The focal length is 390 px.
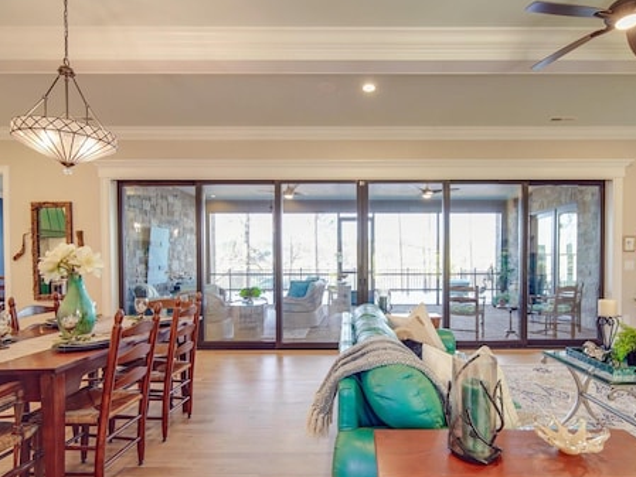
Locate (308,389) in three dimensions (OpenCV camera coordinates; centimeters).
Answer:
(-8, 148, 371)

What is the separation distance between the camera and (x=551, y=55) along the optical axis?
2669 millimetres

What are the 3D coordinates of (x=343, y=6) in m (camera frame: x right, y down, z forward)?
(0.19, -1.57, 2.80)

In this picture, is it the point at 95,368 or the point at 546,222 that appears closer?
the point at 95,368

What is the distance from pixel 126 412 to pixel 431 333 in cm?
266

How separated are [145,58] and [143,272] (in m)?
3.39

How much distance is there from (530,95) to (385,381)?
3.87 meters

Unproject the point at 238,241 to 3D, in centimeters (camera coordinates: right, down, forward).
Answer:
(-111, 7, 577)

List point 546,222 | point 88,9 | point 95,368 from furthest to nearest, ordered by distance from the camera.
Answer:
point 546,222 → point 88,9 → point 95,368

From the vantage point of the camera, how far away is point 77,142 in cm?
299

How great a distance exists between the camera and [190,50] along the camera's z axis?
3161 millimetres

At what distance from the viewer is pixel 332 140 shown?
5305mm

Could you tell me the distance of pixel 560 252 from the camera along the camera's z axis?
530cm

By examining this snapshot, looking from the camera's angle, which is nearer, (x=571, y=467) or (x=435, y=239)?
(x=571, y=467)

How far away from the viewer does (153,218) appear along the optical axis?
5.82m

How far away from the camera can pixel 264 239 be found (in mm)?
5681

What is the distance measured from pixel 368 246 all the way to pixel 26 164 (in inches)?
184

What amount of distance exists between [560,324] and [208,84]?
543cm

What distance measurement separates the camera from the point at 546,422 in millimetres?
1578

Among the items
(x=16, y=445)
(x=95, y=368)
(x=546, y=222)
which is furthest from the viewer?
(x=546, y=222)

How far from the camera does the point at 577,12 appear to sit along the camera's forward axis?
2152 millimetres

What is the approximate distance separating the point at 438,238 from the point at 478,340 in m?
1.58
